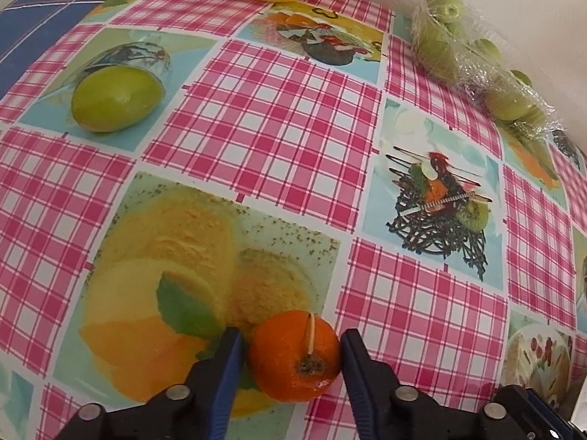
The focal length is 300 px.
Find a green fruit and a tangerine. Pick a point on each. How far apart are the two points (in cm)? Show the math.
Green fruit: at (114, 96), depth ≈ 12.0 cm
Tangerine: at (295, 350), depth ≈ 10.2 cm
Offset across the image ≈ 14.6 cm
Depth offset = 12.0 - 10.2 = 1.8 cm
Distance = √(offset across the image² + depth offset²) = √(14.6² + 1.8²) = 14.7 cm
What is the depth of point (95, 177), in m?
0.133
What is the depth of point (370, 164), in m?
0.169
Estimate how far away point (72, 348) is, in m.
0.108
